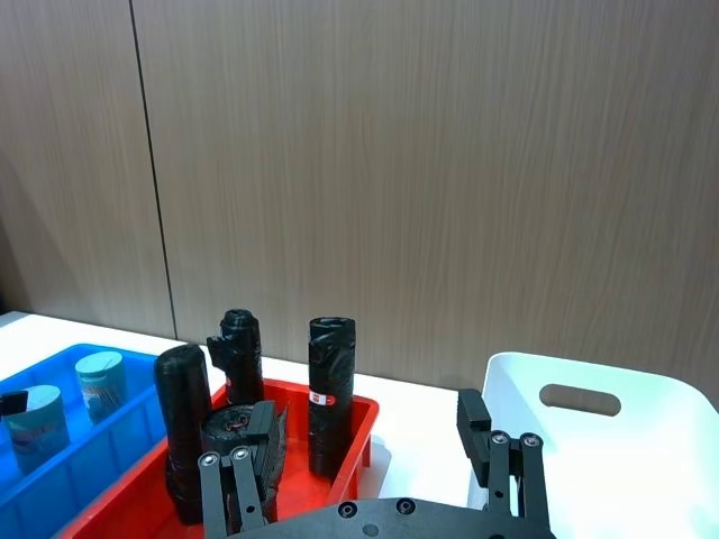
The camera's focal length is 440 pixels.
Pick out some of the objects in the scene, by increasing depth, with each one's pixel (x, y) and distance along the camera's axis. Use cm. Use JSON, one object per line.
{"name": "black plastic bag roll", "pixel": [225, 429], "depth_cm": 28.3}
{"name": "black plastic bag roll", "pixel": [180, 373], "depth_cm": 35.4}
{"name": "blue plastic bin", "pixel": [37, 504], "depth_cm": 36.4}
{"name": "red plastic bin", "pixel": [139, 505], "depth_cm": 36.5}
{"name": "black plastic bag roll", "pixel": [331, 340], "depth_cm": 41.5}
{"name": "light blue cylindrical container", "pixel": [38, 434], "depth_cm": 43.1}
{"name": "black plastic bag roll", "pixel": [237, 352], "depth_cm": 44.3}
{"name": "white plastic basket", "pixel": [649, 469], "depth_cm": 44.3}
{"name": "light blue cylindrical container", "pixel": [101, 376], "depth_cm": 49.3}

